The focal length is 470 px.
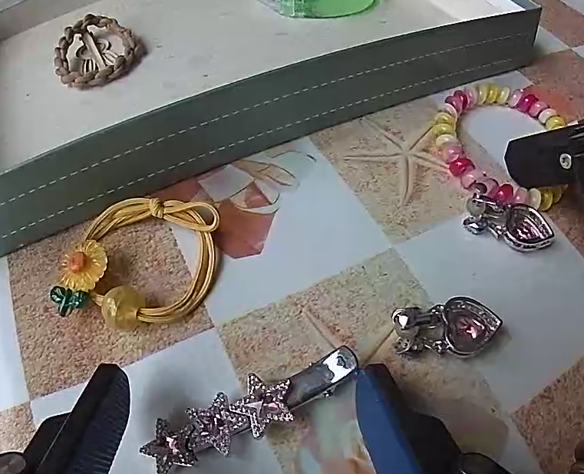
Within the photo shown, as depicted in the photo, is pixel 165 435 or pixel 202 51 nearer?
pixel 165 435

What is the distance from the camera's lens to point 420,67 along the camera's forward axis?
186 millimetres

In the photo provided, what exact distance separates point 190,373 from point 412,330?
6.5 centimetres

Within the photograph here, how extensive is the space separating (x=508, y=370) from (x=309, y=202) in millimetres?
88

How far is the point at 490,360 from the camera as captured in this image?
130mm

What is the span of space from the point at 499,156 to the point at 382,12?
0.12 metres

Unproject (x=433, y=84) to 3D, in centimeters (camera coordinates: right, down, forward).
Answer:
(6.4, -6.8, 19.9)

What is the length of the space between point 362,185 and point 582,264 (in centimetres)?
8.8

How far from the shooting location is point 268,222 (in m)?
0.16

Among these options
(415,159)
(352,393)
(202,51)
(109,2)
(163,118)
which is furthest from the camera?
(109,2)

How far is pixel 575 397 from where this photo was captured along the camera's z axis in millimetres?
121

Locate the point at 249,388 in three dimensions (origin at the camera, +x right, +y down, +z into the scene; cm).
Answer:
(-1.1, 4.2, 12.7)

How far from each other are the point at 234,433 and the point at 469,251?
0.10 m

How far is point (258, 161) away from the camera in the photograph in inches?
7.08

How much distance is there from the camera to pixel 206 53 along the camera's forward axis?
223mm

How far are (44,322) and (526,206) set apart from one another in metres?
0.17

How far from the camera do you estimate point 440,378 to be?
128 mm

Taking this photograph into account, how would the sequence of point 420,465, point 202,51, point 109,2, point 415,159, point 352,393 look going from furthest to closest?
point 109,2
point 202,51
point 415,159
point 352,393
point 420,465

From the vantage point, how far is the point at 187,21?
0.25 metres

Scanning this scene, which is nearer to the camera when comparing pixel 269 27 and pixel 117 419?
pixel 117 419

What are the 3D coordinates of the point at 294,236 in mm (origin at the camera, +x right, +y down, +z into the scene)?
(1, 0, 159)

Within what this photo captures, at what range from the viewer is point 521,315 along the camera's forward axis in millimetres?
139

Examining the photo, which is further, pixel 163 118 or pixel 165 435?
pixel 163 118
